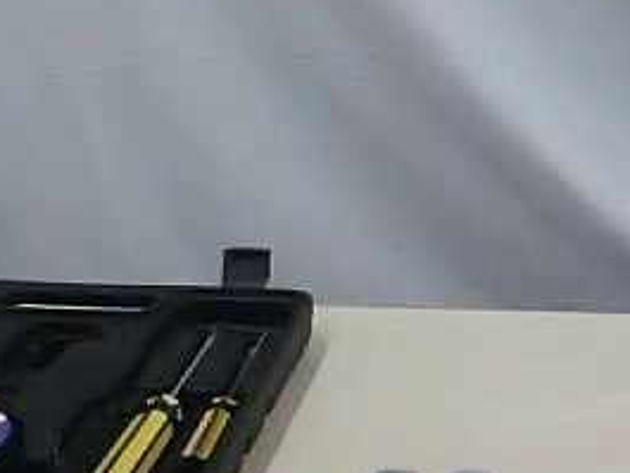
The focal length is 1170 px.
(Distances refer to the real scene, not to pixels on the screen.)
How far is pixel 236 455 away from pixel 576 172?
551 mm

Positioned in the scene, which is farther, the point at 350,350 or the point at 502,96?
the point at 502,96

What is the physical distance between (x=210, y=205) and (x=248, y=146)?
0.073 m

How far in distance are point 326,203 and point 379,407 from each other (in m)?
0.501

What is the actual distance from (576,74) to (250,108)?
29.3 cm

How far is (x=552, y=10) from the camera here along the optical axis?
0.951 m

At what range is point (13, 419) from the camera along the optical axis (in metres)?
0.569

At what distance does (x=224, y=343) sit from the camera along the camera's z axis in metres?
0.648

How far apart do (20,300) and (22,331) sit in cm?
4.4

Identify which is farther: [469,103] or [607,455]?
[469,103]

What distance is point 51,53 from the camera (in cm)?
108.9

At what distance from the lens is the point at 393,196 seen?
106.3 centimetres

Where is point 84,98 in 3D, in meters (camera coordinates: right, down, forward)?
(-0.210, -0.126, 1.098)

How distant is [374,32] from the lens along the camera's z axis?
1.004 metres

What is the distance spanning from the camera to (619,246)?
39.67 inches

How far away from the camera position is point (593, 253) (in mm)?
1020

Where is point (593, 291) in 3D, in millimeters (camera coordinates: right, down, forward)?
(249, 49, 1033)

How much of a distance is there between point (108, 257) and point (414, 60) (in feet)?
1.208

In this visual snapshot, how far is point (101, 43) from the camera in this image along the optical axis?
107.3cm

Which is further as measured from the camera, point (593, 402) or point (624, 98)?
point (624, 98)

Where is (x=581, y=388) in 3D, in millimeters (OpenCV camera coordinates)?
(139, 80, 603)
